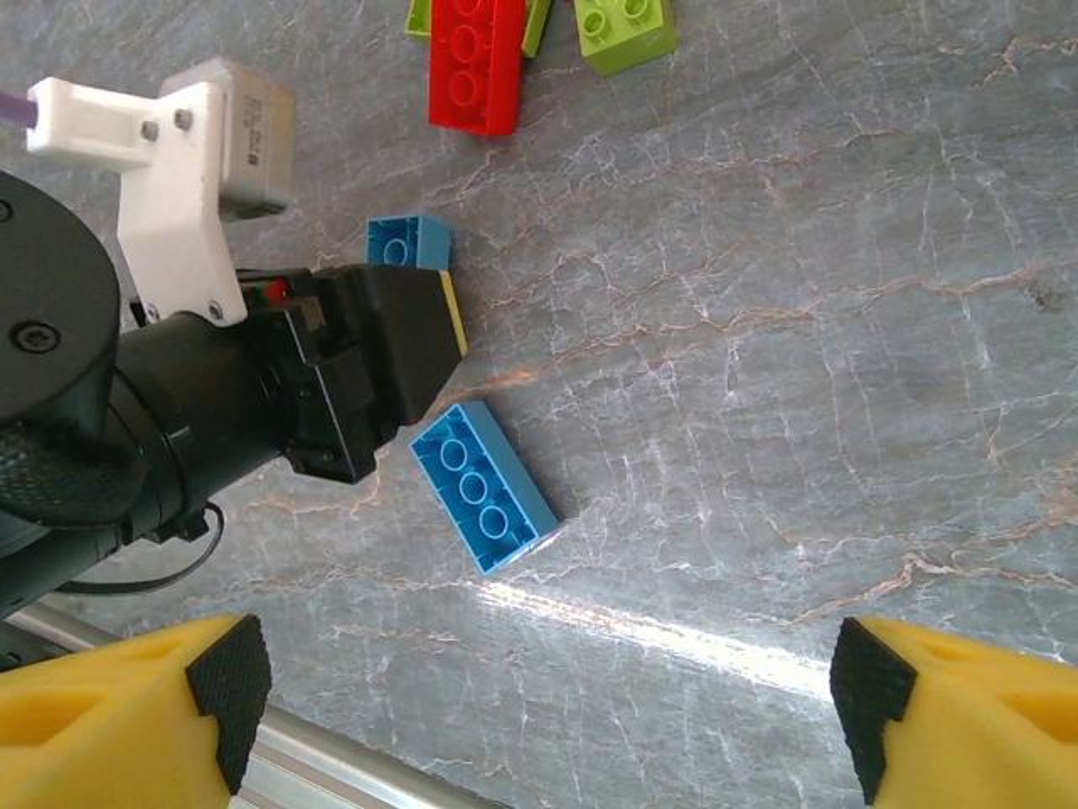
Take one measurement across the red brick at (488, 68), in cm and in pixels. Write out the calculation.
True size: about 3.7 cm
Endpoints: (431, 67), (521, 69)
Size in the image = sqrt((521 - 431)^2 + (69 - 67)^2) = 90 px
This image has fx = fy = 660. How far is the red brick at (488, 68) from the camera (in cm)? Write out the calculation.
Depth = focal length * true size / size in the image = 660 * 3.7 / 90 = 27.1 cm
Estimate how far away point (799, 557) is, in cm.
23.0
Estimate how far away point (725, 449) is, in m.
0.241
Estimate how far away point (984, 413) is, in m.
0.204
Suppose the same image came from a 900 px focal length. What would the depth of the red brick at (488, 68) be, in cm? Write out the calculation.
Depth = focal length * true size / size in the image = 900 * 3.7 / 90 = 37.0 cm
